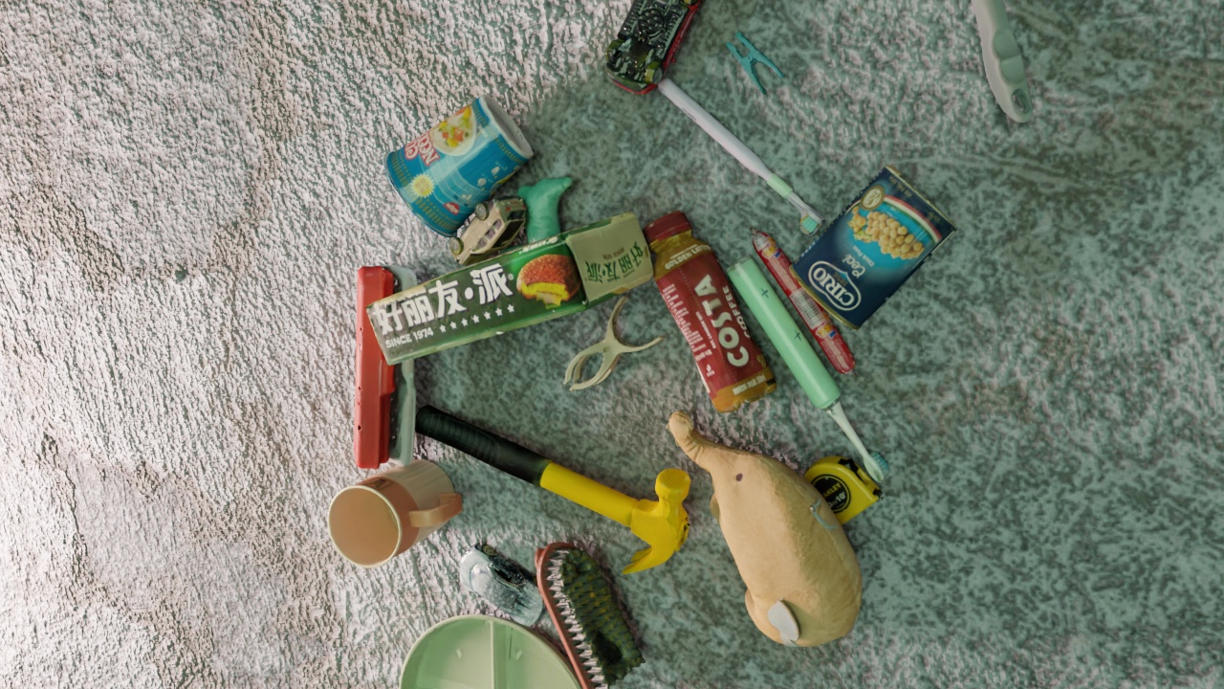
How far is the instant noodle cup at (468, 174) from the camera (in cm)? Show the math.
Opposite edges: (406, 204), (515, 122)
True size ≈ 12.6 cm
Size in pixels = √((515 - 406)² + (204 - 122)²) = 136 px
Focal length ≈ 880 px
Depth = focal length · true size / size in pixels = 880 · 12.6 / 136 = 81.5 cm
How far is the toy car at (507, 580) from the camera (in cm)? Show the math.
Opposite edges: (463, 556), (544, 610)
True size ≈ 9.8 cm
Size in pixels = √((544 - 463)² + (610 - 556)²) = 97 px
Depth = focal length · true size / size in pixels = 880 · 9.8 / 97 = 88.9 cm
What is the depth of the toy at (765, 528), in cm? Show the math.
Opposite edges: (686, 413), (786, 645)
True size ≈ 21.3 cm
Size in pixels = √((786 - 686)² + (645 - 413)²) = 253 px
Depth = focal length · true size / size in pixels = 880 · 21.3 / 253 = 74.1 cm
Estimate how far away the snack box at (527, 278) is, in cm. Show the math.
Opposite edges: (375, 336), (649, 247)
True size ≈ 25.1 cm
Size in pixels = √((649 - 375)² + (336 - 247)²) = 288 px
Depth = focal length · true size / size in pixels = 880 · 25.1 / 288 = 76.7 cm
